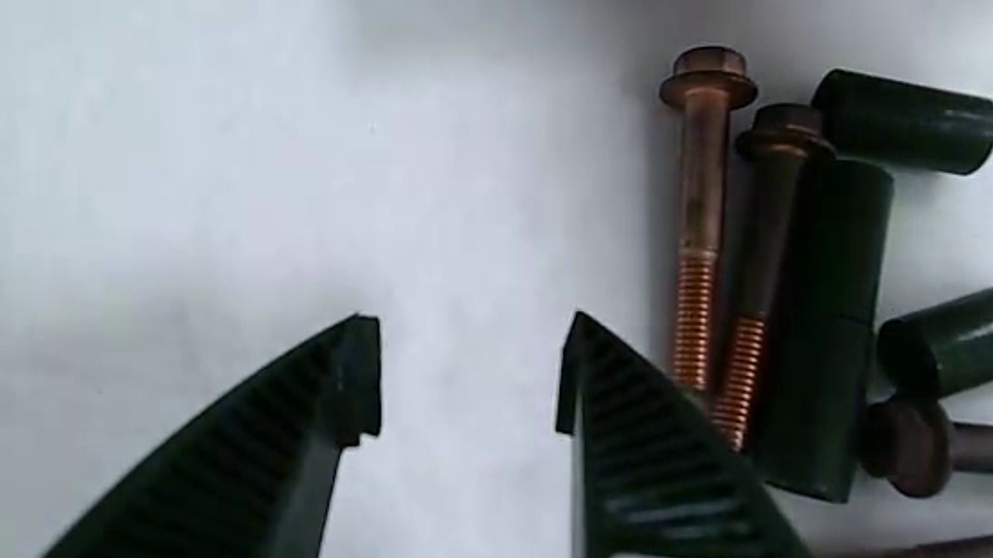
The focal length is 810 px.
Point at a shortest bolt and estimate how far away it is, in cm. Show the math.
Position in the image: (912, 445)
Endpoints: (927, 400), (927, 497)
Apparent size = 497 - 400 = 97 px
True size ≈ 1.9 cm
Distance from the camera = focal length * true size / apparent size = 810 * 1.9 / 97 = 15.9 cm
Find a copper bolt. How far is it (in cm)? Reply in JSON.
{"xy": [709, 85], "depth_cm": 18.2}
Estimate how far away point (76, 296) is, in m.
0.180
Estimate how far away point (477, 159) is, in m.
0.192
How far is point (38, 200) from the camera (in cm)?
18.8
